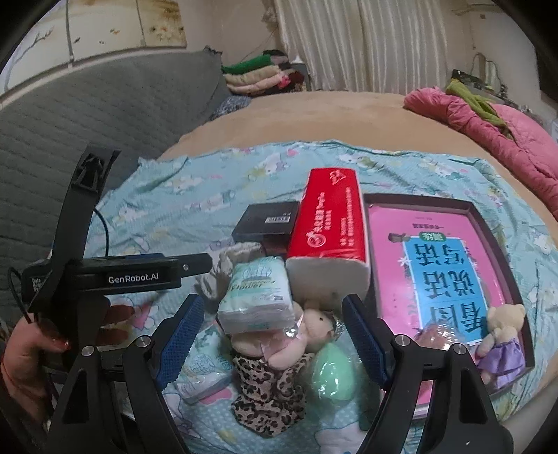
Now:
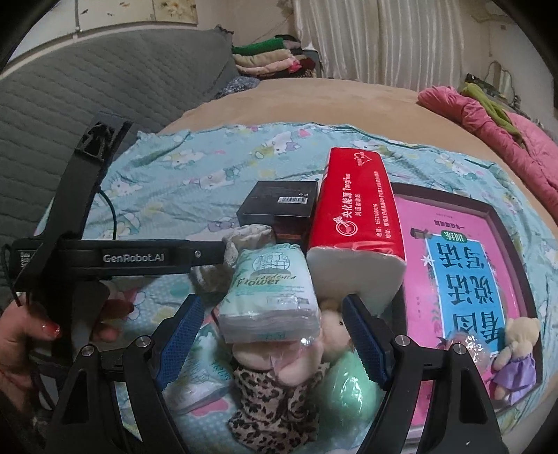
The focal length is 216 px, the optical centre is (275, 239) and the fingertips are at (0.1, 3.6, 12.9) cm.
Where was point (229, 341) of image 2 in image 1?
[227, 333]
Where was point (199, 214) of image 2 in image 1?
[201, 236]
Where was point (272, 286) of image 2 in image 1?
[257, 289]
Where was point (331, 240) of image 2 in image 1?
[303, 251]
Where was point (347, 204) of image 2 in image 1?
[318, 220]
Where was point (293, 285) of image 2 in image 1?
[272, 287]
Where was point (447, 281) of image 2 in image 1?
[424, 278]
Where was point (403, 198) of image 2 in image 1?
[382, 207]
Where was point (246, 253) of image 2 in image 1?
[238, 265]
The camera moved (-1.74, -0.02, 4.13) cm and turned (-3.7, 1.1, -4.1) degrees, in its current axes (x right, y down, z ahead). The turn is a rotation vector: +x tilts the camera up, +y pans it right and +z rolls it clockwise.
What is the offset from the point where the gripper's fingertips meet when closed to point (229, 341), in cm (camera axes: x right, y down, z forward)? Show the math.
Same point in image 1: (227, 333)
Lens distortion: large, but it has little effect on this depth
With the camera's turn undone = (227, 333) rotated by (3.7, -1.1, 4.1) degrees = (218, 314)
Shift in y = 314 - 341 = -27 px
Pixels from centre = 314 - 239 = 75 px
Depth = (focal length * move down - pixels from centre * move ahead) / shift = (216 * (-0.02) - 75 * 4.13) / (-27) = (-4.32 - 309.75) / (-27) = -314.07 / (-27) = 11.6 cm
Right of the camera ≈ -2.7 cm
Down from the camera ≈ 6.1 cm
Offset = (right, down, depth) - fingertips = (-2.7, 6.1, 11.6) - (0.1, 3.6, 12.9) = (-2.8, 2.5, -1.3) cm
Between the fingers? no
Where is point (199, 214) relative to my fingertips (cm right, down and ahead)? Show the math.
Same point in image 1: (201, 236)
Lens distortion: small
With the camera's turn undone = (201, 236) rotated by (3.7, -1.1, 4.1) degrees = (197, 216)
Shift in x = 197 - 199 = -2 px, too small to triangulate
Depth ≈ 30.9 cm
Right of the camera ≈ -11.3 cm
Down from the camera ≈ -3.6 cm
Offset = (right, down, depth) - fingertips = (-11.3, -3.6, 30.9) - (0.1, 3.6, 12.9) = (-11.4, -7.2, 18.0) cm
Between the fingers? no
